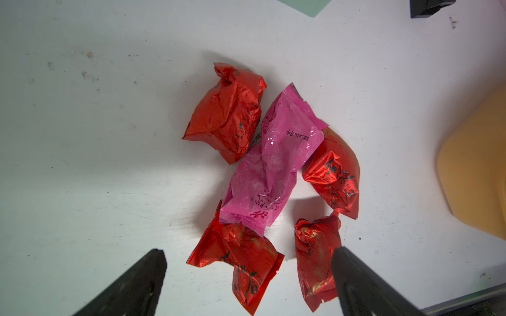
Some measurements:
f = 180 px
What camera-frame translation would place the pink tea bag seen at (264, 178) exactly where the red tea bag seen at (230, 244) is (left/right, up/down, forward/back)?
(A) right: 2.8 cm, up: 5.1 cm, back: 0.3 cm
(B) left: 2.8 cm, down: 5.1 cm, back: 0.3 cm
(C) right: 2.8 cm, down: 5.1 cm, back: 0.3 cm
(D) left: 2.8 cm, up: 5.1 cm, back: 0.3 cm
Answer: B
Which horizontal side of the red packet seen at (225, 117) does the robot's hand occupy in the photo?
(A) left
(B) right
Answer: B
Toward the red tea bag seen at (230, 244) in the image: is the red packet moved up or down?
(A) up
(B) down
Answer: B
If the gripper moves 12 cm forward, will its fingertips overshoot the red packet?
(A) No
(B) Yes
Answer: B
